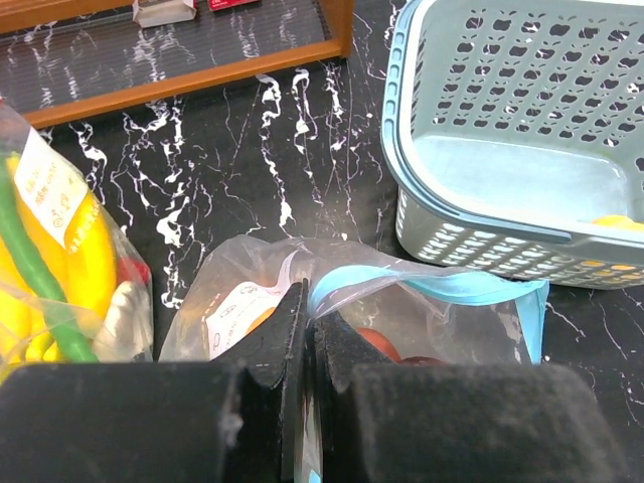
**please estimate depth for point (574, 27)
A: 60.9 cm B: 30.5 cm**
B

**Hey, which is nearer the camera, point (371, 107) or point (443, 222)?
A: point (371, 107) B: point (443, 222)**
B

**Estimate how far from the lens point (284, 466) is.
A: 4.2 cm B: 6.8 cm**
B

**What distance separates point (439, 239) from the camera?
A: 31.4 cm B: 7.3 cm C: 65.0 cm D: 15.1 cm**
A

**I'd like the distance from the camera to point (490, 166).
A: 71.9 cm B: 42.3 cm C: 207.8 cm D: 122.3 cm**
B

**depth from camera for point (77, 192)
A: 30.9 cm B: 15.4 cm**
A

